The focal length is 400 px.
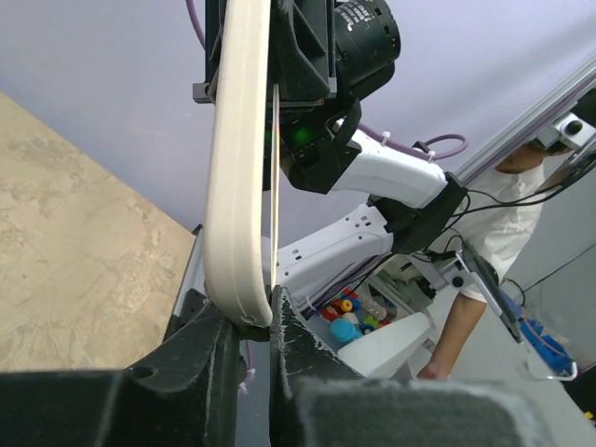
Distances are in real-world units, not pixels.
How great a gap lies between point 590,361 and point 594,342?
5.88 inches

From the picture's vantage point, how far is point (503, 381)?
246.0cm

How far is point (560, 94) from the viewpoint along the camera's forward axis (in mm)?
708

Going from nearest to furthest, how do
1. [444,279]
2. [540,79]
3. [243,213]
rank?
[243,213], [540,79], [444,279]

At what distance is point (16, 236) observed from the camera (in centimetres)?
48.0

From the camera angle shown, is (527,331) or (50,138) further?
(527,331)

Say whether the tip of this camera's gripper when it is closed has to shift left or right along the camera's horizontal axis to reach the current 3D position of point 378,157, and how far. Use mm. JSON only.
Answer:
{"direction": "right", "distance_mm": 97}

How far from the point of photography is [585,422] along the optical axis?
2072 mm

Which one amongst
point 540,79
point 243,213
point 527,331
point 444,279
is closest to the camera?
point 243,213

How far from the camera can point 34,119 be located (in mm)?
662

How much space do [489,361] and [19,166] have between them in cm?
277.5

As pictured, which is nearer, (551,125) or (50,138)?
(50,138)

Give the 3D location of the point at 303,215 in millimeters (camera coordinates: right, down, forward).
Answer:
(9, -16, 828)

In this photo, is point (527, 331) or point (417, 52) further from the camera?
point (527, 331)

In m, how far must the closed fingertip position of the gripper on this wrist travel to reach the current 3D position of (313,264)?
0.385

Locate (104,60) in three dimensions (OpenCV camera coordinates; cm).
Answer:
(-32.9, -27.7, 66.2)

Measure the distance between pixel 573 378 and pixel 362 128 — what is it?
2517 millimetres

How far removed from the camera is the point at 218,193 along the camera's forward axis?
86 mm

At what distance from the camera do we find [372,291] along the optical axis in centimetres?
142.5

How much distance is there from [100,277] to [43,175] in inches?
7.60

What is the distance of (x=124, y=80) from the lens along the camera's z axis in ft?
2.229

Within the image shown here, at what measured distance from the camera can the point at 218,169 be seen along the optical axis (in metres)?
0.088

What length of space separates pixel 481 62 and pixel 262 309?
29.71 inches

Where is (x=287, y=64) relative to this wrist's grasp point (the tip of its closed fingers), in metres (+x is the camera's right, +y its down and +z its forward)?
(0.011, -0.092, 0.021)

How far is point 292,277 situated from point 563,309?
289.2 cm

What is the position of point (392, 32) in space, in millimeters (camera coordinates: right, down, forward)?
(69, -140, 297)

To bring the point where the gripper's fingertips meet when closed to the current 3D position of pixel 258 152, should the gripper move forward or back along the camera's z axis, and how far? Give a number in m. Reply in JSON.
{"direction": "back", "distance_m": 0.058}
